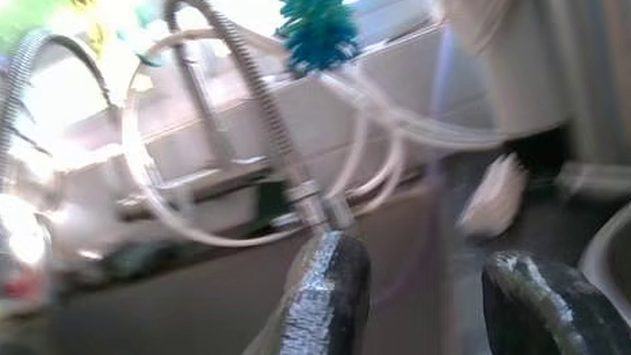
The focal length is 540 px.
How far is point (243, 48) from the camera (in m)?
0.42
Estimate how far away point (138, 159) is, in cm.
58.2
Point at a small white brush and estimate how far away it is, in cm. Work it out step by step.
Location: (492, 207)
Opposite edges: (478, 188), (517, 210)
Size in pixels = √((517 - 478)² + (210 - 188)²) = 45 px
True size ≈ 3.2 cm
Distance from the camera = focal length · true size / size in pixels = 540 · 3.2 / 45 = 38.4 cm
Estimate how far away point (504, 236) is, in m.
0.34
